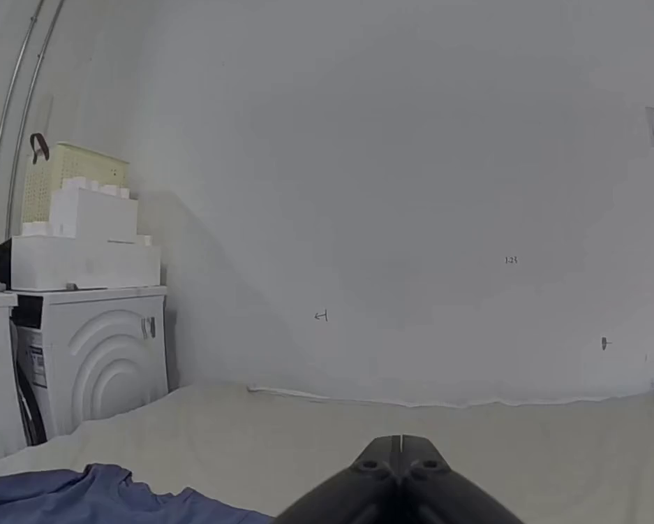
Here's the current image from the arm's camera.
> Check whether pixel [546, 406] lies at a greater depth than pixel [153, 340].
no
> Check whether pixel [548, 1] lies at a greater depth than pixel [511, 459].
yes
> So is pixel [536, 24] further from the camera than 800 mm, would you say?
yes
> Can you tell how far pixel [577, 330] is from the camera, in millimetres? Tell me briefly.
It's about 1113 mm away.
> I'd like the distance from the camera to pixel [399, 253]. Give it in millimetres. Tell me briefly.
The camera is 1304 mm from pixel [399, 253].
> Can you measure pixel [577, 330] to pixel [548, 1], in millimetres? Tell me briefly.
Straight line: 1294 mm.
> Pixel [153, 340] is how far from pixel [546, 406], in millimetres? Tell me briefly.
It's about 1331 mm.
